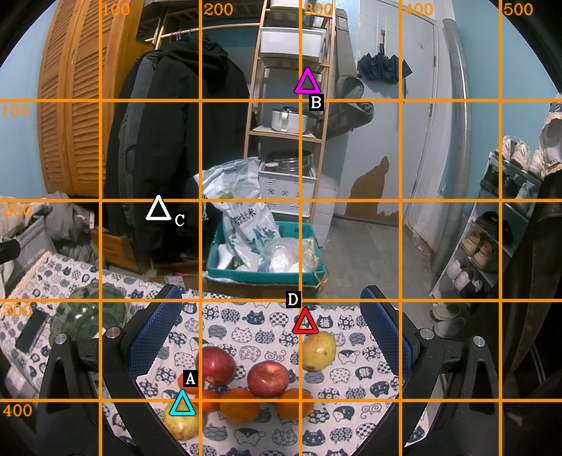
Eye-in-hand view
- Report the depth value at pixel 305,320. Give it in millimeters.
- 442 millimetres.
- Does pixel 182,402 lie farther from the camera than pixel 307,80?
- No.
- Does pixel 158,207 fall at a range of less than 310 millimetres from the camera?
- No.
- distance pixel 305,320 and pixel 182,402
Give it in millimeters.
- 308 millimetres.
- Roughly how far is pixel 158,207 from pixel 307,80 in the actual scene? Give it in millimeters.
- 881 millimetres.
